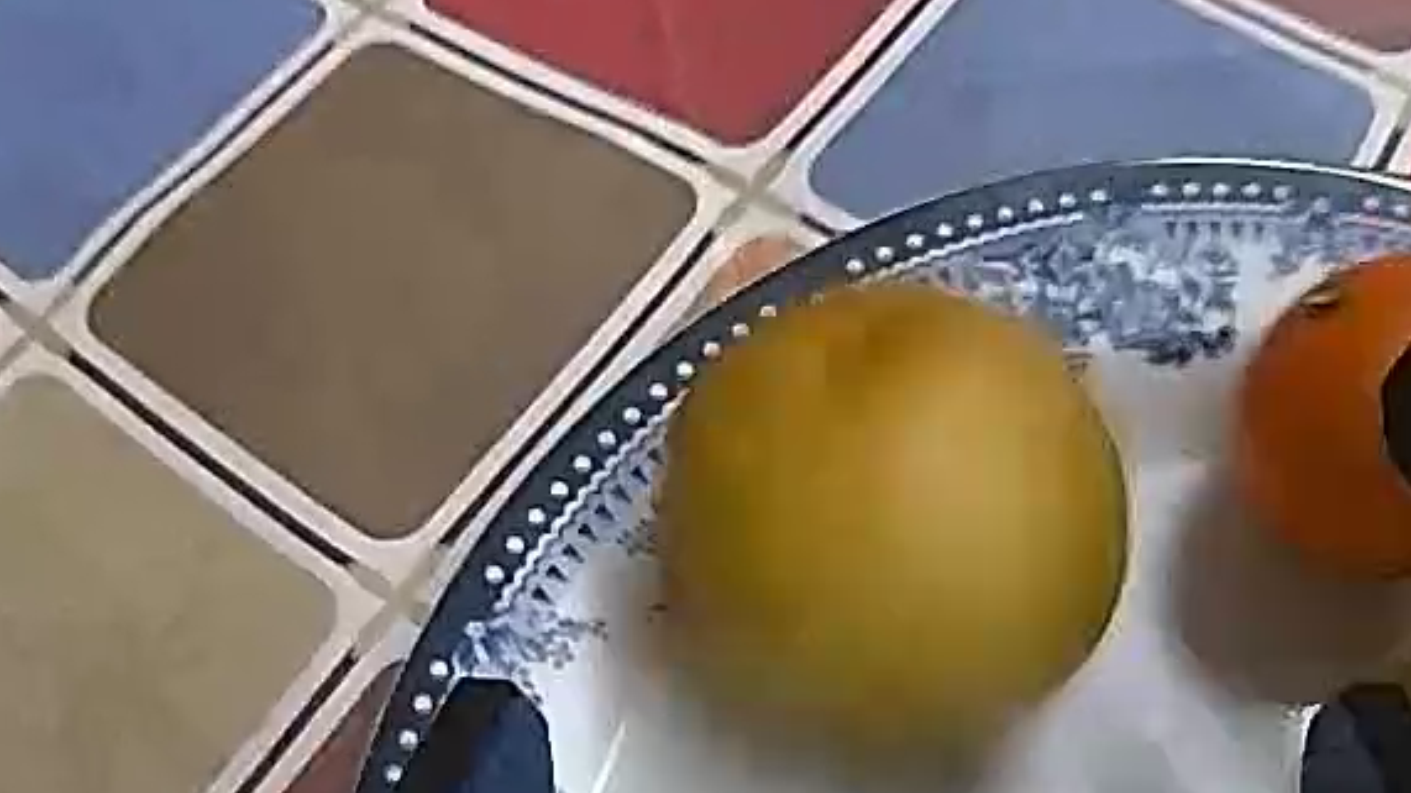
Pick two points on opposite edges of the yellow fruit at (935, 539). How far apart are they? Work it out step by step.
Real size ~ 5.0 cm
Edge pixels: (662, 448), (1117, 600)
Apparent size = sqrt((1117 - 662)**2 + (600 - 448)**2) = 480 px
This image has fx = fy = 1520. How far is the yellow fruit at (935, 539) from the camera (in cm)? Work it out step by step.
Depth = focal length * real size / apparent size = 1520 * 5.0 / 480 = 15.8 cm
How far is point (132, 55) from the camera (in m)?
0.223
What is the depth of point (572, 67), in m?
0.226
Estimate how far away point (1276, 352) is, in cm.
17.4
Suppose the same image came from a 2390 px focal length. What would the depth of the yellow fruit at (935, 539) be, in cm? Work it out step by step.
Depth = focal length * real size / apparent size = 2390 * 5.0 / 480 = 24.9 cm
